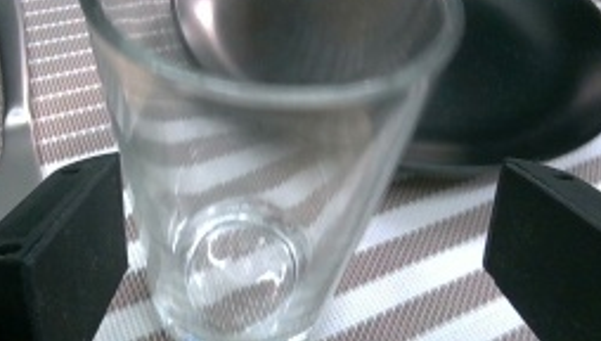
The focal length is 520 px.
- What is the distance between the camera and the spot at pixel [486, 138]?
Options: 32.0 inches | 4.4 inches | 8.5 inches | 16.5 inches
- 8.5 inches
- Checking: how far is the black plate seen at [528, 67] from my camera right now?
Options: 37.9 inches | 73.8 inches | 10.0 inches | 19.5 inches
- 10.0 inches
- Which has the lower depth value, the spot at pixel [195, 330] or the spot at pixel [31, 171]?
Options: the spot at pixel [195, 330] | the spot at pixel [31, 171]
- the spot at pixel [195, 330]
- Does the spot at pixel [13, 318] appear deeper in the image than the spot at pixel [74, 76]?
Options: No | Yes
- No
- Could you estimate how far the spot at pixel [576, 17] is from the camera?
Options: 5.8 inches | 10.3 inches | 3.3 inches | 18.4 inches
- 10.3 inches
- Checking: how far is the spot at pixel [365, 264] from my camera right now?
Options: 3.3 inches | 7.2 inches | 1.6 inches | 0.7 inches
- 7.2 inches
